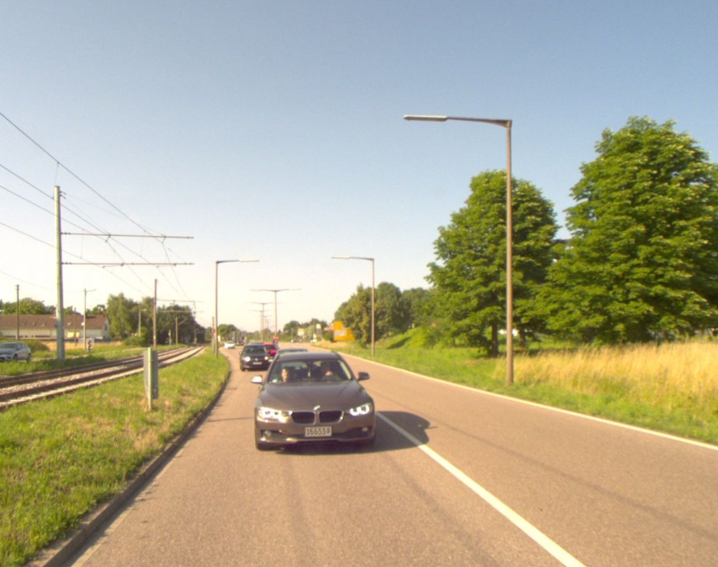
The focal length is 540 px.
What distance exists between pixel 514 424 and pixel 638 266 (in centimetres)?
1602

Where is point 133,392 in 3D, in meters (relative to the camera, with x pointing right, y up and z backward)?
(-5.61, -2.68, -12.52)

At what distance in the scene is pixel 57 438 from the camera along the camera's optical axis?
681 centimetres

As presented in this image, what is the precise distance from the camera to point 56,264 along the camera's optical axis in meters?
28.9

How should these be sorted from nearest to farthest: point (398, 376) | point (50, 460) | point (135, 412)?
point (50, 460) < point (135, 412) < point (398, 376)

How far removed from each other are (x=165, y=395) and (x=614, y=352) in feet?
52.8

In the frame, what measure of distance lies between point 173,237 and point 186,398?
1878cm

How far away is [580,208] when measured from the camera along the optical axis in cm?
2681

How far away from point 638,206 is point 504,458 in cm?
2341

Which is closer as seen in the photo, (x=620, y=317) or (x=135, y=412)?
(x=135, y=412)

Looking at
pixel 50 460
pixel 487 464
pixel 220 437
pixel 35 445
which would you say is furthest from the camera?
pixel 220 437

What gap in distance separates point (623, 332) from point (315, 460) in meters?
21.2

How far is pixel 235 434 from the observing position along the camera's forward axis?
9.78m

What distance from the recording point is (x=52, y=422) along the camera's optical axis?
775 centimetres

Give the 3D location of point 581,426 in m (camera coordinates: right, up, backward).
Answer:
(4.15, -2.76, -10.55)

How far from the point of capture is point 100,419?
8.56 meters

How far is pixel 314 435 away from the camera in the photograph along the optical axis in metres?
7.41

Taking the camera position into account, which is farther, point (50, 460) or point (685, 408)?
point (685, 408)

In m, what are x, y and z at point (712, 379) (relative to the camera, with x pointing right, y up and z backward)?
(7.60, -2.18, -12.60)

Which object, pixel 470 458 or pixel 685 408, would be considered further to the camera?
pixel 685 408

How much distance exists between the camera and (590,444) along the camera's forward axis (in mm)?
8628

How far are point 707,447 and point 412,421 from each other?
500 centimetres

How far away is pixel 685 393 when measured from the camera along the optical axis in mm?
11423
